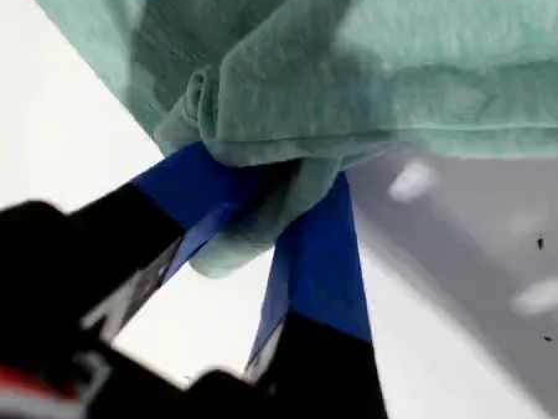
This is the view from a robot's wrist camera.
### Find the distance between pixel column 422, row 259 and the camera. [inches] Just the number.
5.2

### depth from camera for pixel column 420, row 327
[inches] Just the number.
5.8

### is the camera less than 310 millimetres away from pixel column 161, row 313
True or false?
True

